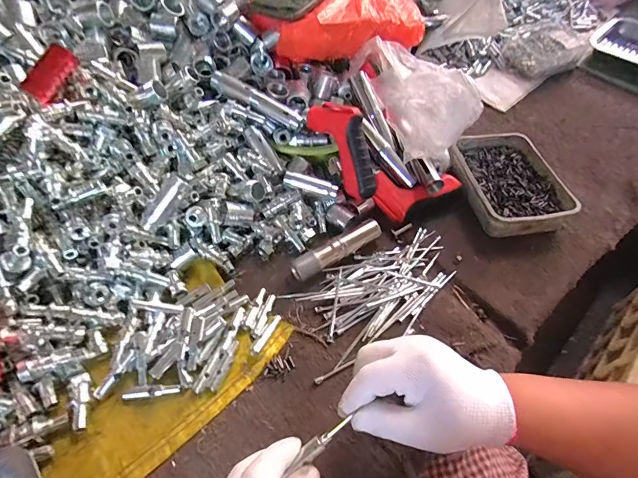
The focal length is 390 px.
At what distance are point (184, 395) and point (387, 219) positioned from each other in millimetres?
325

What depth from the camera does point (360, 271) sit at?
47.2 centimetres

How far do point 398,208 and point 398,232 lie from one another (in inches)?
1.28

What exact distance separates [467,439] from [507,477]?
0.239 metres

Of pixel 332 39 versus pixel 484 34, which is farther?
pixel 484 34

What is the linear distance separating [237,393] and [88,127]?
348 mm

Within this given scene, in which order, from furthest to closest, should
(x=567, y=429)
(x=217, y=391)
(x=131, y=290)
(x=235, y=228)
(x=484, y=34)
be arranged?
(x=484, y=34) → (x=235, y=228) → (x=131, y=290) → (x=217, y=391) → (x=567, y=429)

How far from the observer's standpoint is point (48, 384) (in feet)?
1.281

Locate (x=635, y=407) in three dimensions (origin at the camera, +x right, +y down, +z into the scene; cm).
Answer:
(26.1, 13.9, 30.2)

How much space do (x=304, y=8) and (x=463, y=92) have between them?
0.861 feet

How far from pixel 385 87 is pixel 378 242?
25.5 cm

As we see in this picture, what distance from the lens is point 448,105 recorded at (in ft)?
1.764

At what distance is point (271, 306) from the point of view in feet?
1.467

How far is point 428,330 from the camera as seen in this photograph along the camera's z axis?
0.429m

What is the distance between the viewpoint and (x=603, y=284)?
1.123 meters

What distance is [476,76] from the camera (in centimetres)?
86.4

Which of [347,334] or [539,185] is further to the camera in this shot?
[539,185]

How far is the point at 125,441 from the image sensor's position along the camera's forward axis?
0.363 metres

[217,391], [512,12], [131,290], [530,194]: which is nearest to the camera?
[217,391]

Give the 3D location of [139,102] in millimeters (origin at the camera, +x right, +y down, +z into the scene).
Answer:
(-225, -172, 502)

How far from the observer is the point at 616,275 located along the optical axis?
1101mm

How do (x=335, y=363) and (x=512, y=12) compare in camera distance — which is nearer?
(x=335, y=363)

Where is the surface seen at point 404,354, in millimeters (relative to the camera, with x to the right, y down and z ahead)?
(63, 85, 280)
